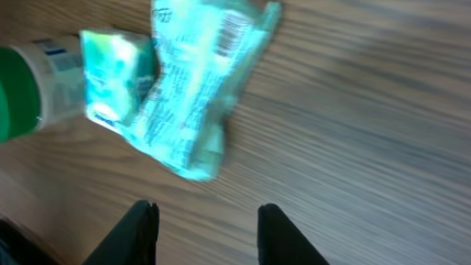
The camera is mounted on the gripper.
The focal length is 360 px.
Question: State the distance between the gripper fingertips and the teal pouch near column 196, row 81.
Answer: 0.123 m.

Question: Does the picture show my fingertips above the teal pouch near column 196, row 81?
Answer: No.

